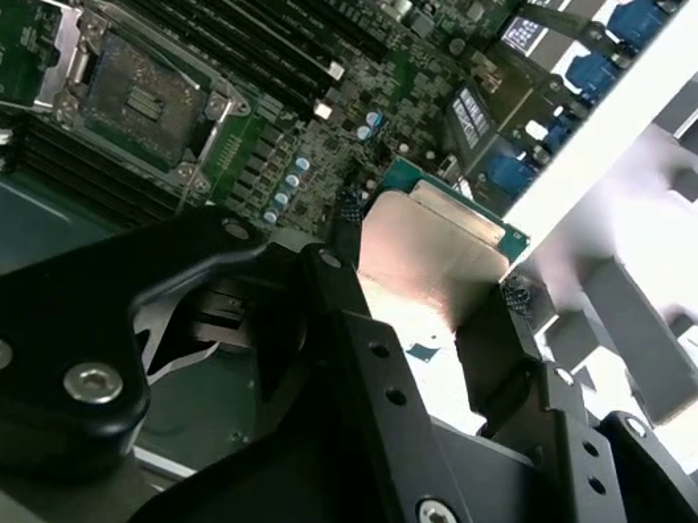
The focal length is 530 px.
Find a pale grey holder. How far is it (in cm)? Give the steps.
Location: (648, 346)
Opposite edges: (622, 360), (668, 328)
Span in pixels = sqrt((668 - 622)^2 + (360 - 328)^2) = 56 px
Real span ≈ 3.1 cm
Depth = focal length * real span / span in pixels = 530 * 3.1 / 56 = 29.3 cm
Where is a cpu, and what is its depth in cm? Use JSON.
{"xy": [430, 246], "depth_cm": 14.5}
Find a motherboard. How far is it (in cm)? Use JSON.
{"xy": [345, 107], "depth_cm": 29.5}
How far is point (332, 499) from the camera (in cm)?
6.8
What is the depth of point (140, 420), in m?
0.065
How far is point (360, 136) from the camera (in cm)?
29.6
